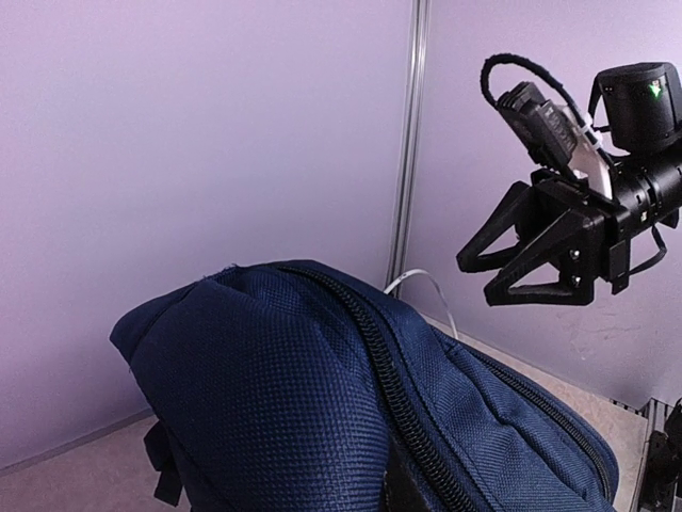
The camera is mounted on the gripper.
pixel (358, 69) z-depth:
70.1 cm
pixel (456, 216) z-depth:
86.4 cm
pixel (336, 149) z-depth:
72.9 cm
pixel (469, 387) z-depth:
11.6 cm
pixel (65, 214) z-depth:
40.0 cm
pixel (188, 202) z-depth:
53.4 cm
